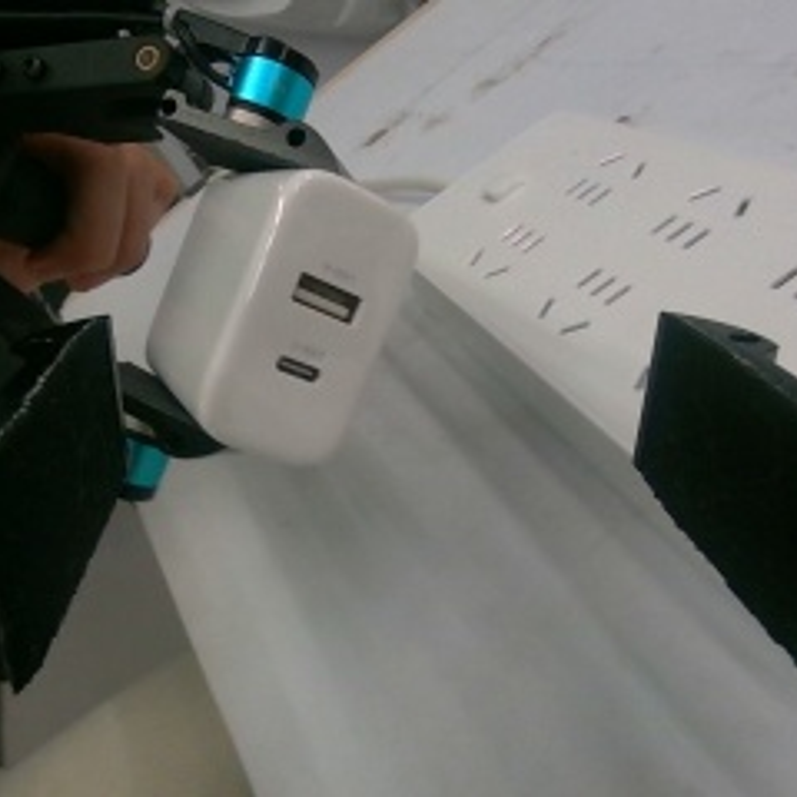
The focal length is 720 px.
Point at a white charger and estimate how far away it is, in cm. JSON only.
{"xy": [287, 283], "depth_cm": 11.7}
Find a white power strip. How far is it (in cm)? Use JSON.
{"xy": [606, 227], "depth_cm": 21.1}
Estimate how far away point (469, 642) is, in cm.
17.8
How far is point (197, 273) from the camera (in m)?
0.137
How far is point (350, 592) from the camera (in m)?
0.208
